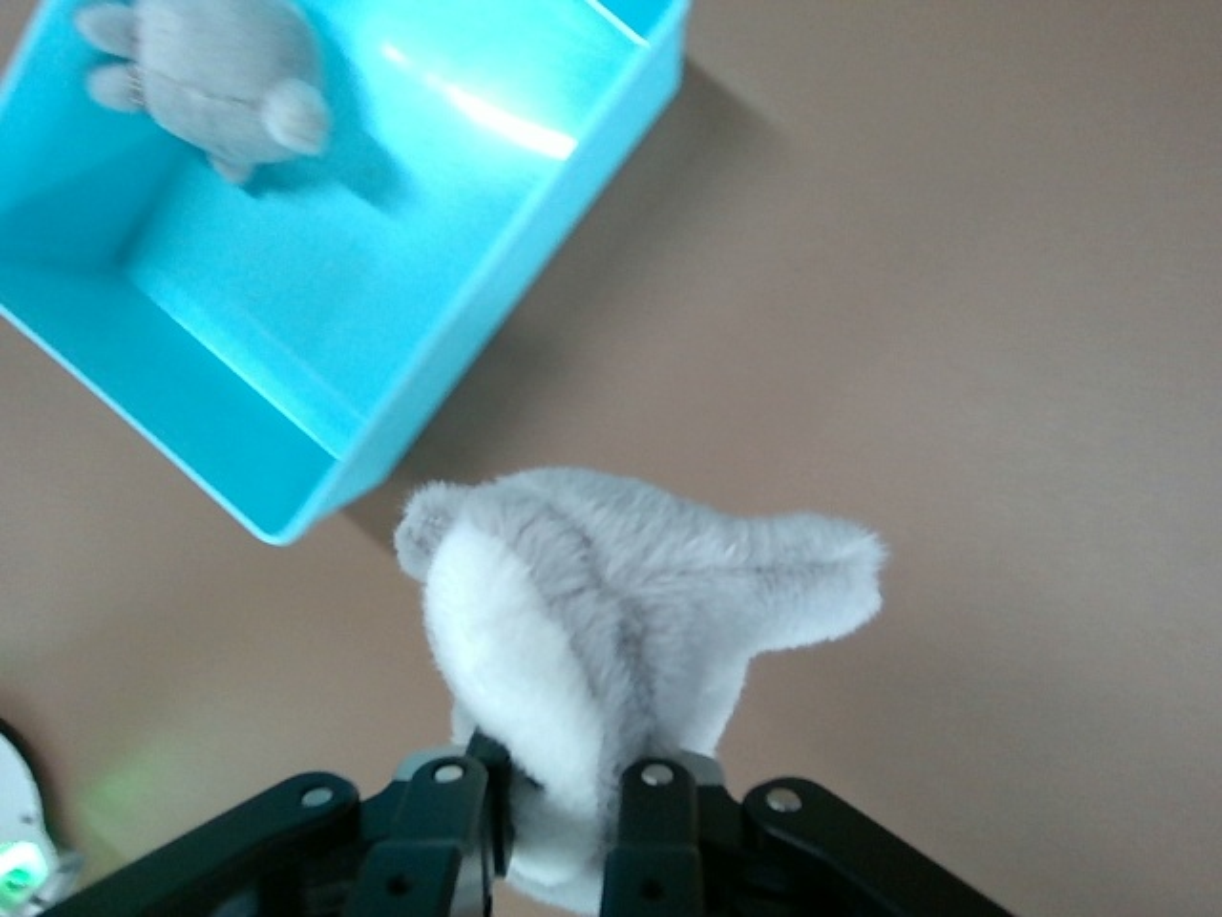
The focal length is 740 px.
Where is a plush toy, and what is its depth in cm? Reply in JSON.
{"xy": [600, 610], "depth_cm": 12.8}
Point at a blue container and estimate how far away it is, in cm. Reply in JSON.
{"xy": [277, 325], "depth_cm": 45.4}
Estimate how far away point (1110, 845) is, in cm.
42.9
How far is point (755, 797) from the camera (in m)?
0.11
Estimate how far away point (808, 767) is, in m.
0.45
